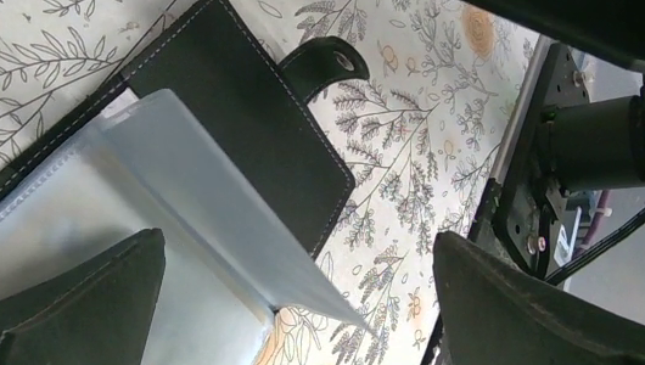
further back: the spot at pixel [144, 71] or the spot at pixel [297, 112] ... the spot at pixel [297, 112]
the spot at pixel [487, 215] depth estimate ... 0.33 m
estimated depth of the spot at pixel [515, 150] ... 0.37 m
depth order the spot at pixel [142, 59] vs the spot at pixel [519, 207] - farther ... the spot at pixel [519, 207]
